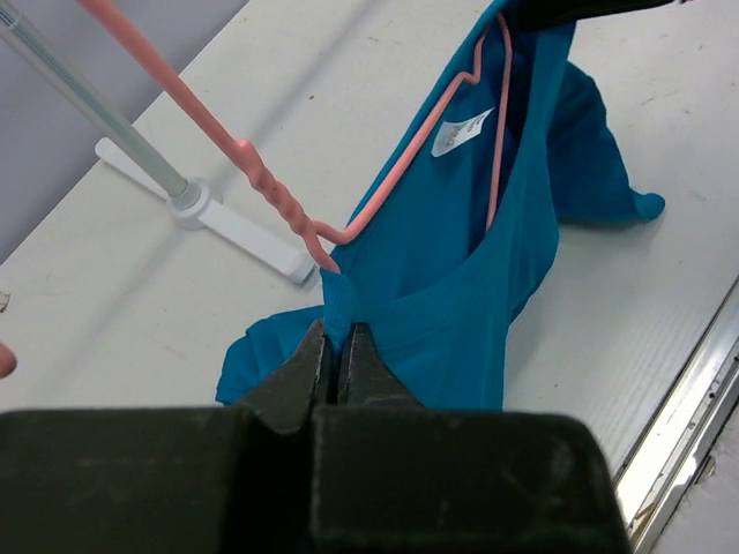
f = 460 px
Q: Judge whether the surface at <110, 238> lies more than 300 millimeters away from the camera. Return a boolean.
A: true
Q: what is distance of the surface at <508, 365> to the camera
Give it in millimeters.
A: Its depth is about 398 millimeters.
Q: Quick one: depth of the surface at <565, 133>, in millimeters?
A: The depth is 351 millimeters.
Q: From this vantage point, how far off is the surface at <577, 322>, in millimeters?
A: The camera is 396 millimeters from the surface at <577, 322>.
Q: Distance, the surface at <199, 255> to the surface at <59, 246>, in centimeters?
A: I get 21.5 centimeters.
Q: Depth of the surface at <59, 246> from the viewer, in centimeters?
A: I'd say 58.4 centimeters.
